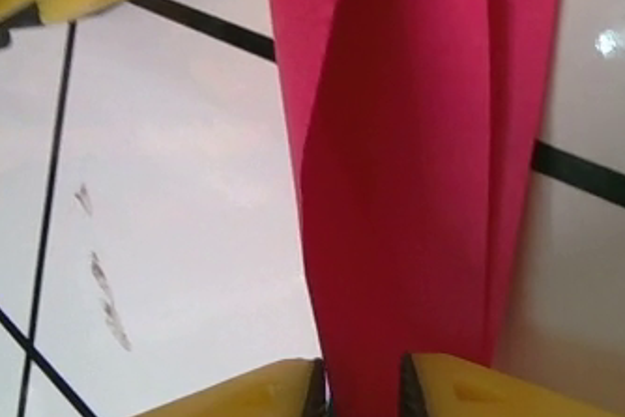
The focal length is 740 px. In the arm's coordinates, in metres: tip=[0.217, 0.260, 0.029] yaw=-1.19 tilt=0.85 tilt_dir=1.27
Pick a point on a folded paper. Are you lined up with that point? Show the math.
Folded paper: pixel (405, 133)
Where the gripper would land if it went straight down: (393, 382)
Offset right in the picture: about -0.001 m
Offset up in the picture: about 0.034 m
Picture right, in the arm's axes = (cos(yaw), sin(yaw)) = (cos(-1.19), sin(-1.19)) = (0.372, -0.928)
Picture up, in the arm's axes = (-sin(yaw), cos(yaw)) = (0.928, 0.372)
Move = offset right * picture right + offset up * picture up = -0.001 * (0.372, -0.928) + 0.034 * (0.928, 0.372) = (0.031, 0.014) m
Target = tip + move = (0.217, 0.260) + (0.031, 0.014) = (0.248, 0.274) m
Distance to move = sqrt(0.031^2 + 0.014^2) = 0.034 m
Lined up (within 0.02 m)? 0.034 >= 0.02, so no
